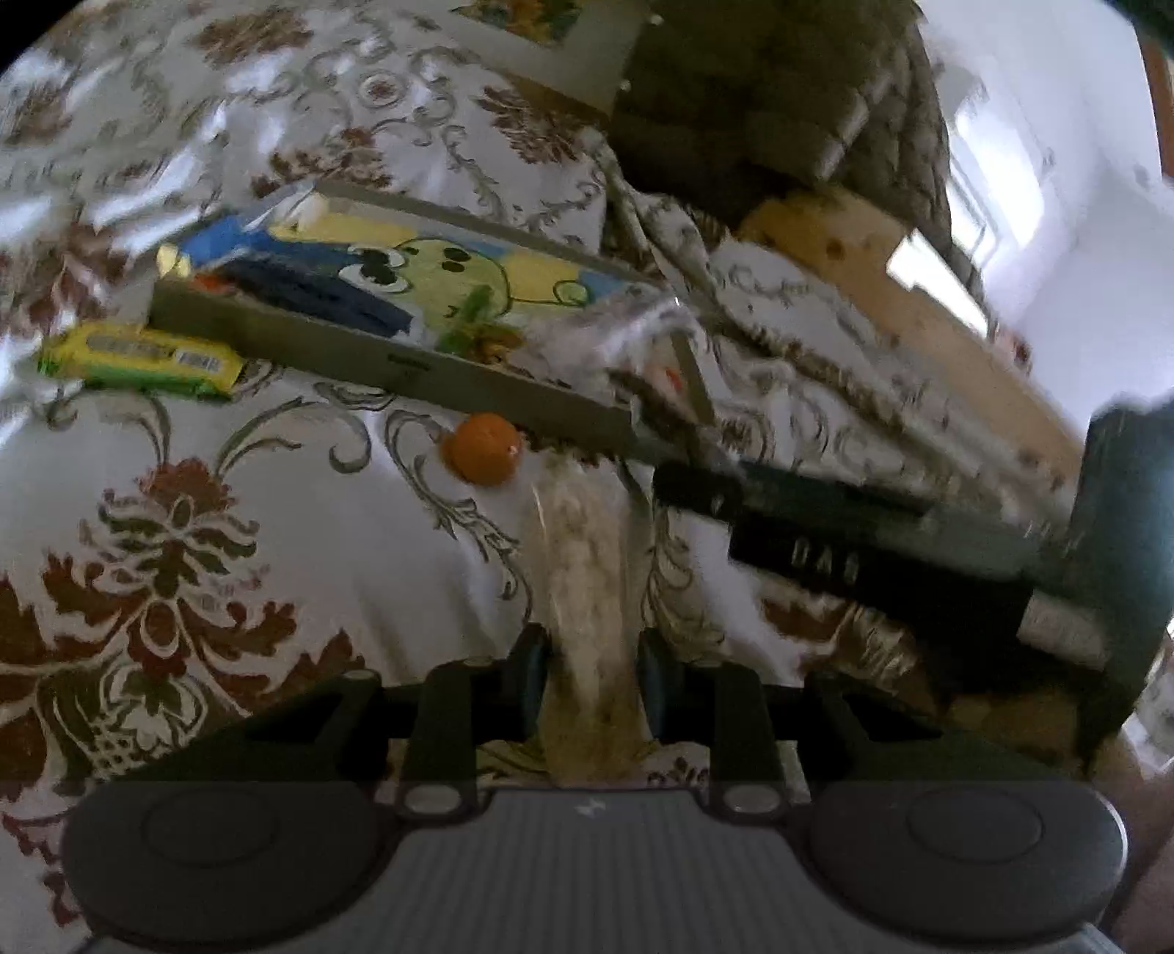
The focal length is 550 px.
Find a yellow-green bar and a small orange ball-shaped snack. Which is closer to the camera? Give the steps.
Yellow-green bar: pixel (140, 359), depth ≈ 18.4 cm
Small orange ball-shaped snack: pixel (481, 448), depth ≈ 25.6 cm
Compare the depths: 18.4 < 25.6
Closer to the camera: yellow-green bar
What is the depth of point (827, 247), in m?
0.591
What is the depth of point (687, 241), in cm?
58.1
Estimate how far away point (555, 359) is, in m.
0.289
